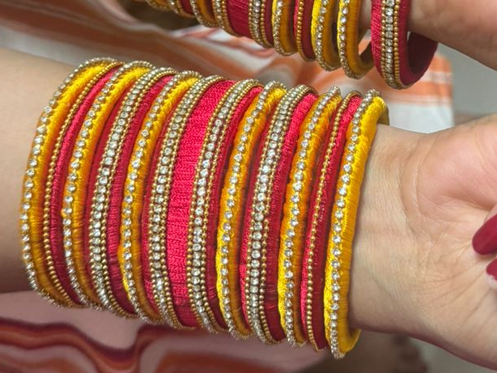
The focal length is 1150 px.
Input: Where along the depth axis is the spot at pixel (265, 286), counting from the camera? (in metres)
Output: ~0.290 m
Input: Where along the depth axis is the yellow silk thread bangle at (301, 214), counting from the camera? (in metres)
Output: ~0.288 m
Input: Where along the depth axis is the bangle set at (200, 201), counting from the camera? (in metres)
Output: ~0.290 m
Input: Where along the depth axis is the spot at pixel (165, 266), counting from the camera? (in metres)
Output: ~0.292 m
Input: Where along the depth axis is the silk thread bangle at (348, 222), counting from the camera? (in metres)
Output: ~0.287 m
Input: Where along the depth axis is the spot at pixel (474, 171), counting from the camera? (in metres)
Output: ~0.298 m
Input: Depth to the spot at pixel (486, 30), please. (in metres)
Output: ~0.329 m
Input: Kindly provide the distance between the silk thread bangle at (348, 222) and the yellow silk thread bangle at (301, 214). (in metres)
Output: ~0.012 m
